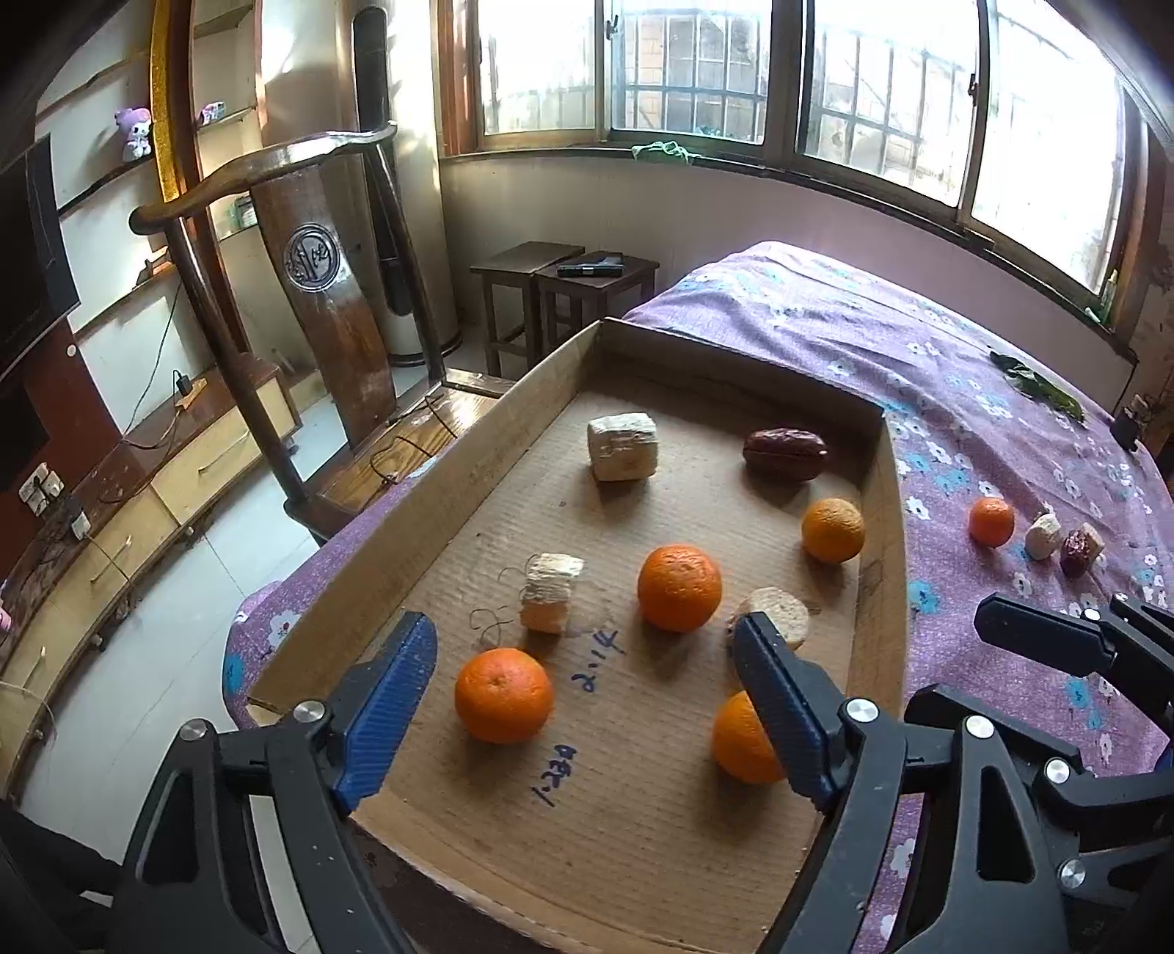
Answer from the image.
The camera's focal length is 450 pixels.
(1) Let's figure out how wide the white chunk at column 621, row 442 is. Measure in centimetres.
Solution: Around 3.3cm.
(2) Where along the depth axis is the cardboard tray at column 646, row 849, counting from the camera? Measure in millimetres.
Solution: Around 117mm.
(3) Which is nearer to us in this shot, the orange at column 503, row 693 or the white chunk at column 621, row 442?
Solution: The orange.
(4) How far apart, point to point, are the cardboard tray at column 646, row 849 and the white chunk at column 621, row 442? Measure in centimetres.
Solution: Around 17.4cm.
